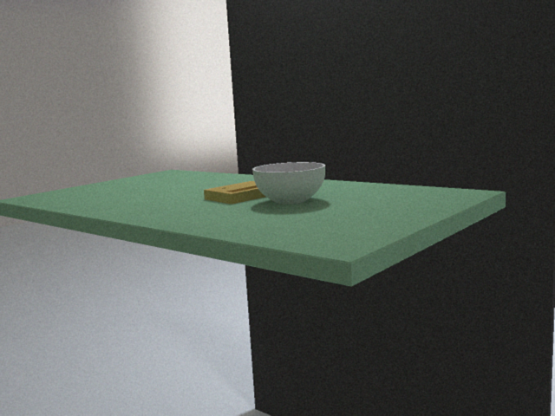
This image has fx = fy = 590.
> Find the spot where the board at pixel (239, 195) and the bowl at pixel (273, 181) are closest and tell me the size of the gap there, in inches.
Approximately 0.9 inches
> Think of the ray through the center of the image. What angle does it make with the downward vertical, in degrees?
Approximately 79°
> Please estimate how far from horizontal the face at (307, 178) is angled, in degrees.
Approximately 82°
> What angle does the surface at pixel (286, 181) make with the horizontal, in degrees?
Approximately 81°
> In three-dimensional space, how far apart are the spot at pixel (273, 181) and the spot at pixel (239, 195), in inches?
Approximately 4.3 inches
